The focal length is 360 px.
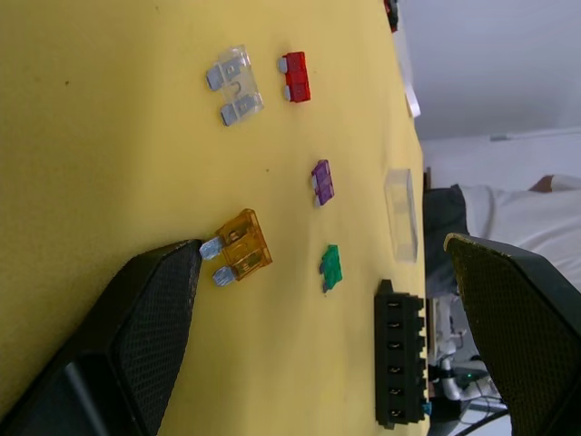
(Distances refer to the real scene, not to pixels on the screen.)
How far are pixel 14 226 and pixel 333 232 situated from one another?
0.15 metres

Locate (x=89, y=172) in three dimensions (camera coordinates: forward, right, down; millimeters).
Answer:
(69, -39, -9)

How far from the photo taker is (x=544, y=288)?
0.06 m

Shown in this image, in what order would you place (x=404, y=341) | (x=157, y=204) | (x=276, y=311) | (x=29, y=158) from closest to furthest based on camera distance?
(x=29, y=158)
(x=157, y=204)
(x=276, y=311)
(x=404, y=341)

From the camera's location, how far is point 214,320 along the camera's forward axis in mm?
99

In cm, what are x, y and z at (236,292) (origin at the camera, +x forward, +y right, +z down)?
(10.9, -1.6, 2.3)

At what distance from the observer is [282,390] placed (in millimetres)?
130

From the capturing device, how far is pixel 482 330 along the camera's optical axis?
0.08 meters

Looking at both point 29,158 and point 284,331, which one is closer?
point 29,158

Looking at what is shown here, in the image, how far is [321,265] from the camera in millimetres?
172

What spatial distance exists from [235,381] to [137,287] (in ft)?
0.18

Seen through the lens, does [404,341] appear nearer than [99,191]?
No

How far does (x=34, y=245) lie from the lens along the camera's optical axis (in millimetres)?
60

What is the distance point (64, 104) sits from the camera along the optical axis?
65 mm

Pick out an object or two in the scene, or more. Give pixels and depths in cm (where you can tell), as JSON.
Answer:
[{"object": "clear cover", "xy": [400, 213]}, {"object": "fuse box", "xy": [400, 362], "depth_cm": 26.6}]

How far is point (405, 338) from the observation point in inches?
10.61

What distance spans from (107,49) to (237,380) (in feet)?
0.30

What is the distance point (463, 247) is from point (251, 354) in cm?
7.1
